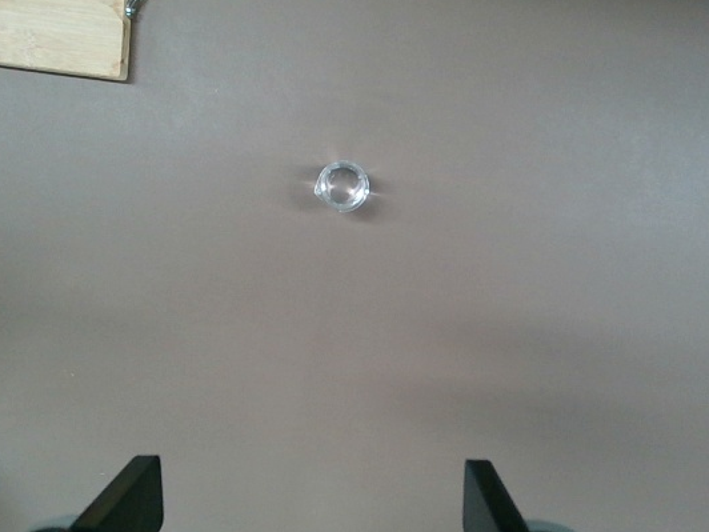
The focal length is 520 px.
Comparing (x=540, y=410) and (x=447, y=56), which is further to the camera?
(x=540, y=410)

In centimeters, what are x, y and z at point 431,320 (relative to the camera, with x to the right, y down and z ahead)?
(8.5, 6.1, 57.2)

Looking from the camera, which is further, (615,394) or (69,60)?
(615,394)

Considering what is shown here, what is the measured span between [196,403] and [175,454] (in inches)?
2.83

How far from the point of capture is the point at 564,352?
1.884 ft

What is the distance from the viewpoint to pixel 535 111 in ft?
1.750

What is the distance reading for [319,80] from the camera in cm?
53.4

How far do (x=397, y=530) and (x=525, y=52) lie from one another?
557mm

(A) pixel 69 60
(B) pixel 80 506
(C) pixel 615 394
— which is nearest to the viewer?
(A) pixel 69 60

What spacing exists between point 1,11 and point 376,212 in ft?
1.388

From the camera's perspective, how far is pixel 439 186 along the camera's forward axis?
548 mm

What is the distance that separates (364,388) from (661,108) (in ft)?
1.413

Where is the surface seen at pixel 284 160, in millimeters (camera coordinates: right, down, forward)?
(-74, -111, 548)

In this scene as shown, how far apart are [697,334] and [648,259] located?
0.105 metres

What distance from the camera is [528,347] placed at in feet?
1.884

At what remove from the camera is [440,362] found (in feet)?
1.901

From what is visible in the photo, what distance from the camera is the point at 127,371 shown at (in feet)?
1.934

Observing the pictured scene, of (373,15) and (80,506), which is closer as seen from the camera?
(373,15)

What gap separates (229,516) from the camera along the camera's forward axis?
0.617 m

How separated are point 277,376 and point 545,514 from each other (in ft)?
1.183

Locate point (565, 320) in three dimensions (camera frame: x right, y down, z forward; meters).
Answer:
(0.234, 0.061, 0.568)

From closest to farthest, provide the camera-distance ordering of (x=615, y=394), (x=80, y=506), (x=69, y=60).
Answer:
(x=69, y=60), (x=615, y=394), (x=80, y=506)

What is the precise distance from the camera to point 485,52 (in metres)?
0.525
